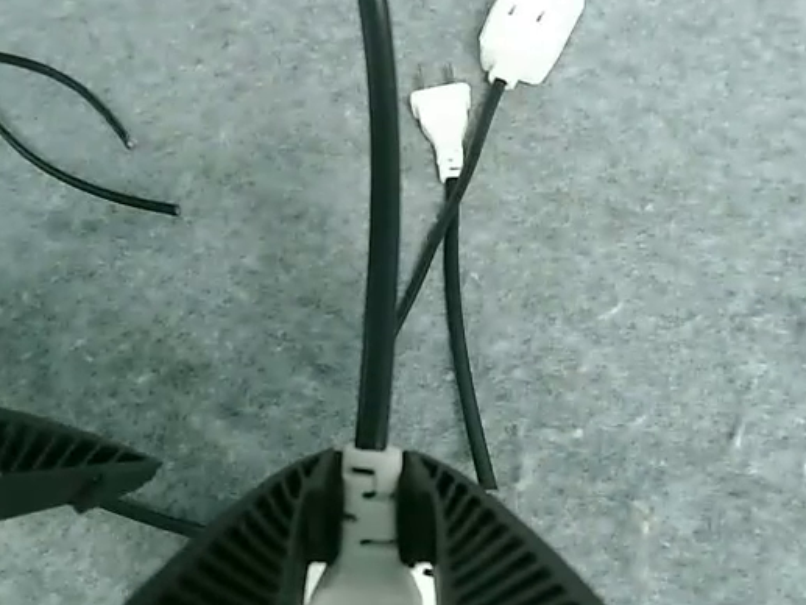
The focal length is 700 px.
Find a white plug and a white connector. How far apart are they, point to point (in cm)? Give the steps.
White plug: pixel (535, 13), depth ≈ 27.6 cm
White connector: pixel (441, 106), depth ≈ 27.5 cm
Difference in the image plane ≈ 5.2 cm
Depth difference = 27.6 − 27.5 = 0.1 cm
Total distance = √(difference in the image plane² + depth difference²) = √(5.2² + 0.1²) = 5.2 cm
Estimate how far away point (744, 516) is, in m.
0.215
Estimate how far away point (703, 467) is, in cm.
22.3
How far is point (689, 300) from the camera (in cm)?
24.5
